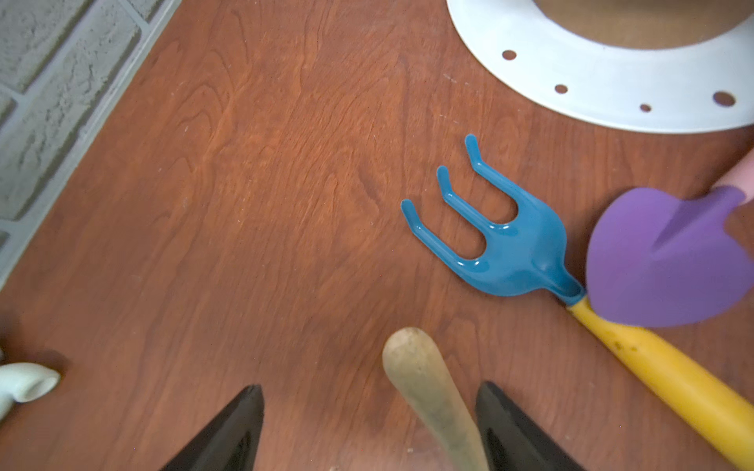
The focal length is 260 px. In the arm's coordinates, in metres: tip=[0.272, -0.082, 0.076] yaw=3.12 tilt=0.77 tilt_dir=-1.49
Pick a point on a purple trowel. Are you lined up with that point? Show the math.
Purple trowel: pixel (668, 270)
Going straight down, the gripper lands at: (383, 366)
Gap right in the picture ≈ 0.163 m
Gap up in the picture ≈ 0.050 m
Picture right, in the arm's axes = (cos(yaw), sin(yaw)) = (cos(3.12), sin(3.12)) = (-1.000, 0.022)
Picture up, in the arm's axes = (-sin(yaw), cos(yaw)) = (-0.022, -1.000)
Move = gap right * picture right + gap up * picture up = 0.163 * (-1.000, 0.022) + 0.050 * (-0.022, -1.000) = (-0.164, -0.046) m
New position = tip + move = (0.272, -0.082) + (-0.164, -0.046) = (0.108, -0.128) m
Length of the move = sqrt((-0.164)^2 + (-0.046)^2) = 0.170 m
Lined up (within 0.02 m)? 0.170 >= 0.02, so no
